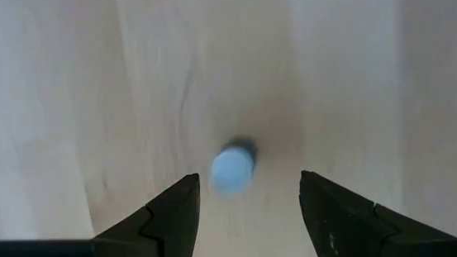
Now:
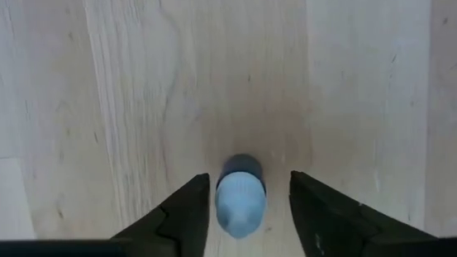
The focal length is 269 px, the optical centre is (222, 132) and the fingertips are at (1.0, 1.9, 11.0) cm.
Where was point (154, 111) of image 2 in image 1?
[174, 103]
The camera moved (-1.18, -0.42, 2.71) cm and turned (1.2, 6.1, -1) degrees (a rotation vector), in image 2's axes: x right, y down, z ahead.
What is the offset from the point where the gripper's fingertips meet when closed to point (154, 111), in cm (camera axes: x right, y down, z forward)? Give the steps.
Same point in image 1: (174, 103)
Lens distortion: small
With the camera's turn undone = (174, 103) rotated by (-1.2, -6.1, 1) degrees = (144, 107)
Disparity in x = 144 - 154 = -10 px
Pixels from centre = 144 - 222 = -78 px
Depth = (focal length · move right - pixels from centre · move ahead) / disparity = (269 · (-1.18) - (-78) · 2.71) / (-10) = (-317.42 - (-211.38)) / (-10) = -106.04 / (-10) = 10.6 cm
Right of the camera = (x - centre x) · depth / focal length = (154 - 222) · 10.6 / 269 = -2.7 cm
Down from the camera = (y - centre y) · depth / focal length = (111 - 132) · 10.6 / 269 = -0.8 cm
From the fingertips = (right, down, depth) - fingertips = (-2.7, -0.8, 10.6) - (1.0, 1.9, 11.0) = (-3.7, -2.7, -0.4) cm
Would closing now pinch that exact spot? no
